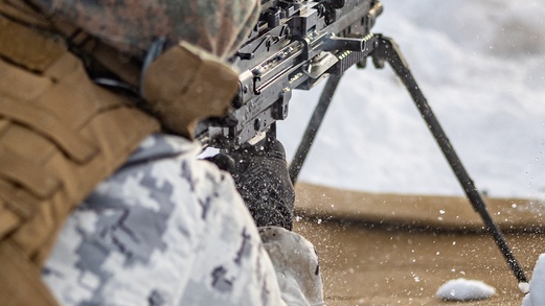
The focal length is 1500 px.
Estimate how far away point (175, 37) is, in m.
1.08
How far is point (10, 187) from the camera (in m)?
0.99
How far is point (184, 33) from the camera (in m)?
1.08
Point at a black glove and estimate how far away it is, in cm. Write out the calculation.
Position in the image: (265, 184)
Edges: (252, 147), (279, 226)
Size in the image = √((279 − 252)² + (226 − 147)²) = 83 px
True size ≈ 7.7 cm
Distance = focal length × true size / size in the image = 1500 × 7.7 / 83 = 139.2 cm
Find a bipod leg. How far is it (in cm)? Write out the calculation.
Position in the image: (448, 148)
Edges: (381, 36), (523, 280)
Size in the image = √((523 − 381)² + (280 − 36)²) = 282 px
True size ≈ 35.3 cm
Distance = focal length × true size / size in the image = 1500 × 35.3 / 282 = 187.8 cm
